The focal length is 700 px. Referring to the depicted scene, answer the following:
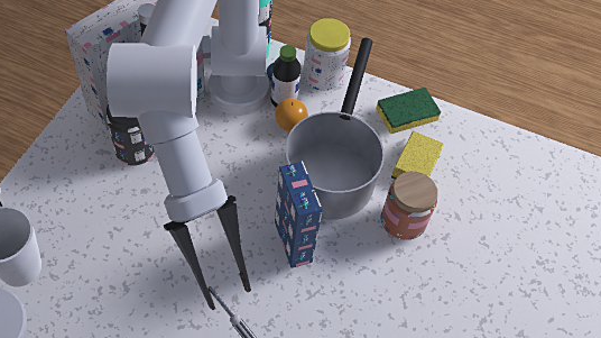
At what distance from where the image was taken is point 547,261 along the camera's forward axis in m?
1.223

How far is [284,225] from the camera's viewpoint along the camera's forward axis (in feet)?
3.762

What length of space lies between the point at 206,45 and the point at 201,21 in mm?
572

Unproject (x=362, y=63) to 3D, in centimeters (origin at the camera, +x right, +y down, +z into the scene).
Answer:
(11.4, -19.5, 129.2)

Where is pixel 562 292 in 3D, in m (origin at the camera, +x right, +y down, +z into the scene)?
(0.432, 0.204, 1.193)

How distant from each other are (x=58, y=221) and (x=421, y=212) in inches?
24.41

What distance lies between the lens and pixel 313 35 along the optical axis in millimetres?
1306

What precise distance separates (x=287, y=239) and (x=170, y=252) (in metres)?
0.203

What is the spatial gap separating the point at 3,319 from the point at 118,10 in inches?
21.40

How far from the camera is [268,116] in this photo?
135.3 cm

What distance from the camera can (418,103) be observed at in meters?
1.361

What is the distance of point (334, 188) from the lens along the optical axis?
1.268 m

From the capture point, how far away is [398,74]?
2.423 m

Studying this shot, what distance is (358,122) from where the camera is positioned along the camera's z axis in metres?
1.250
